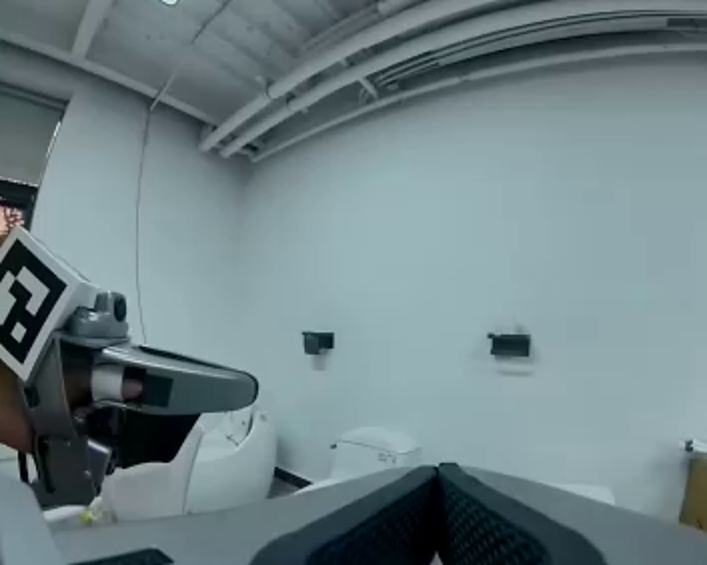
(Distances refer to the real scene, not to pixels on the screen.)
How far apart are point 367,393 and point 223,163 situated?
7.386 ft

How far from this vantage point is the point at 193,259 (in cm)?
240.1

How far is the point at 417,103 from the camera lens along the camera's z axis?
1.697 meters

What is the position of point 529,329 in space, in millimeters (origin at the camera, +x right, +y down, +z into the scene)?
(735, 191, 1119)

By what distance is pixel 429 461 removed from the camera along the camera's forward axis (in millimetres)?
1318

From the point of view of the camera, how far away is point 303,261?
209.1 centimetres

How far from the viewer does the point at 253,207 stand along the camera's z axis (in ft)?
8.596

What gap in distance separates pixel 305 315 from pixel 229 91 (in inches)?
66.40

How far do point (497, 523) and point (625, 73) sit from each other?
1.876 metres

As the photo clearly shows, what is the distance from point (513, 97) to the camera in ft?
4.314

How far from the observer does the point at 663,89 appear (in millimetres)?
827

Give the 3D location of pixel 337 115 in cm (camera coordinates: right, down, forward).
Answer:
(-15.2, -116.1, 206.4)

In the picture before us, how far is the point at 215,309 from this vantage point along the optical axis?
2500 mm

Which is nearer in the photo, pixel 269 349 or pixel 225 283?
pixel 269 349

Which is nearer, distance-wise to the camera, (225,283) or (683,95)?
(683,95)

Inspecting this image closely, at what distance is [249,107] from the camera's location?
75.88 inches

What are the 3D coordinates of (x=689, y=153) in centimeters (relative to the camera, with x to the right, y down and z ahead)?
(135.0, -62.6, 74.7)

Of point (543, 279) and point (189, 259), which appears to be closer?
point (543, 279)

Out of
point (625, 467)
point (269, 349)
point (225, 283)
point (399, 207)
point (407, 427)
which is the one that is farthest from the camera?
point (225, 283)

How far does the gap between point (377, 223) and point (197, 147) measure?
1.755 m

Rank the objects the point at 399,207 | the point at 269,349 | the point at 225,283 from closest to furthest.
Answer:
the point at 399,207 < the point at 269,349 < the point at 225,283

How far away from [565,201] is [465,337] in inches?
30.35

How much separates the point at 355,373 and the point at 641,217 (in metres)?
1.622
